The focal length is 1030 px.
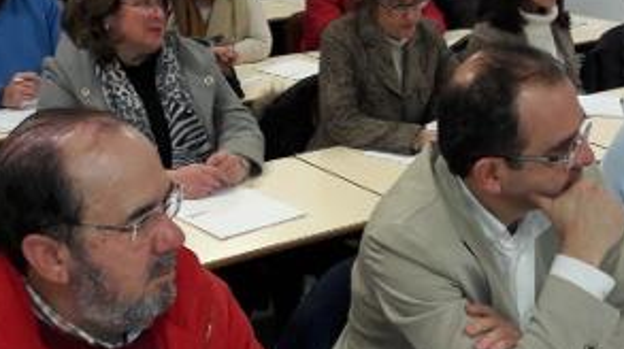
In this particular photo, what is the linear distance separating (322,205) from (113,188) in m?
1.46

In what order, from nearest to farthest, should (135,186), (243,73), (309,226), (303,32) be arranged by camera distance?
(135,186), (309,226), (243,73), (303,32)

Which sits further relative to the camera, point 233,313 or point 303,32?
point 303,32

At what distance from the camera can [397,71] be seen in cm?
342

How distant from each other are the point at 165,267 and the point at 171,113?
1756mm

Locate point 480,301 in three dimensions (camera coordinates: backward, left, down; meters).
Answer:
(-1.68, -0.28, 0.21)

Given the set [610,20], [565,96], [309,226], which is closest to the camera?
[565,96]

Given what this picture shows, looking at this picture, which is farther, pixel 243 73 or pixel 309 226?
pixel 243 73

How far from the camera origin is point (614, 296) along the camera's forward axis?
177cm

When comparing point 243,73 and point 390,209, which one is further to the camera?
point 243,73

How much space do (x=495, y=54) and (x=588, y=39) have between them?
12.8 ft

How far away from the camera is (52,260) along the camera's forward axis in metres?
1.33

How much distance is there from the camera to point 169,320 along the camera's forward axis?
4.72 feet

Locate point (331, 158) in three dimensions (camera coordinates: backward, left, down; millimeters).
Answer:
(-3165, -60, -49)

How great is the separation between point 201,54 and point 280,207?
2.29ft

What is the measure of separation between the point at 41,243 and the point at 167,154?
1800mm

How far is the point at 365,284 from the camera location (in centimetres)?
171

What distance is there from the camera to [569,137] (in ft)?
5.22

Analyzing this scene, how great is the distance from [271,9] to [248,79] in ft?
6.06

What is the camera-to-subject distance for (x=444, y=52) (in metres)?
3.56

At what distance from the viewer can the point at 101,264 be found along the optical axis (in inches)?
52.5

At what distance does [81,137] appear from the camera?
132cm

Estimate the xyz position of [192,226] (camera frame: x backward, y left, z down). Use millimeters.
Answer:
(-2586, 295, 129)
